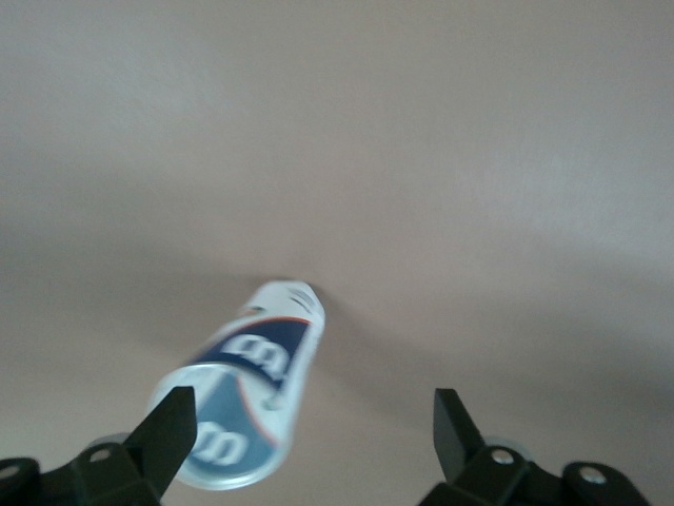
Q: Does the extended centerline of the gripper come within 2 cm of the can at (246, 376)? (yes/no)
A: no
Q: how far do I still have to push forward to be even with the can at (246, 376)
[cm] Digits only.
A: 5.6
